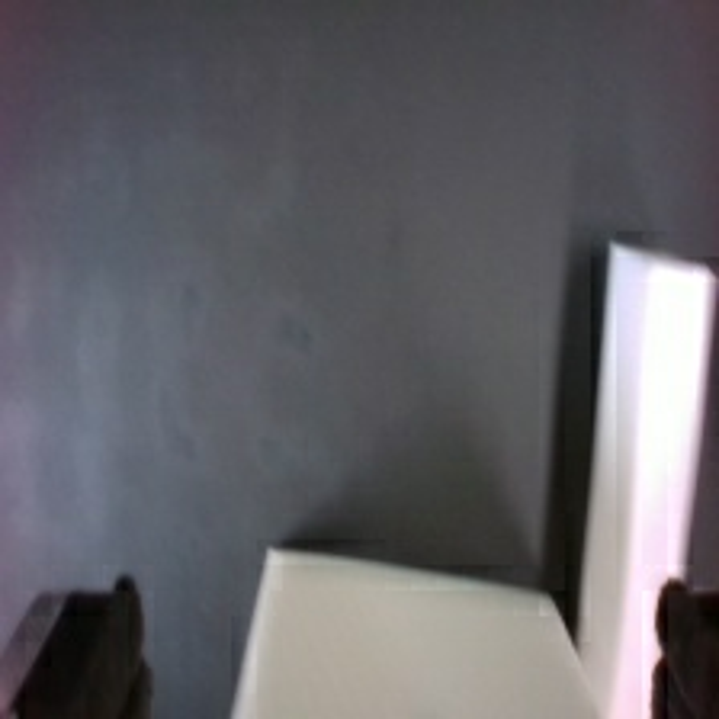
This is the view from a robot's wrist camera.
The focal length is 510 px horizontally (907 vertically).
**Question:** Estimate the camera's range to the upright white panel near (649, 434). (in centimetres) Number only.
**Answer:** 18.0

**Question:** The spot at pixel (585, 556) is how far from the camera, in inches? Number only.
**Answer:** 8.4

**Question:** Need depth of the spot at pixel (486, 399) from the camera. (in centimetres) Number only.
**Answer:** 21.0

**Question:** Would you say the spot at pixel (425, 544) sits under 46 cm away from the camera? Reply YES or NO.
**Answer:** YES.

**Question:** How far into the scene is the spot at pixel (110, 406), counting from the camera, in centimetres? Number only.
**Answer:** 21.1

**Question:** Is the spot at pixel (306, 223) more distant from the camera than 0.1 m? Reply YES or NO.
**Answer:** YES.

